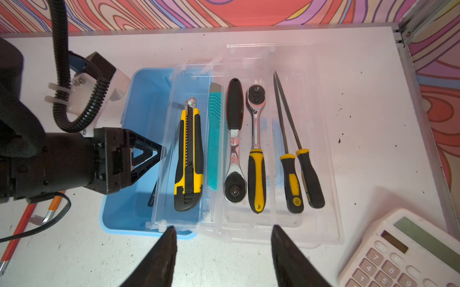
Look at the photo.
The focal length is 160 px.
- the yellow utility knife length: 16.0 cm
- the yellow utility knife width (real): 3.8 cm
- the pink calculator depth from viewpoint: 22.5 cm
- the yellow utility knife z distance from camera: 23.3 cm
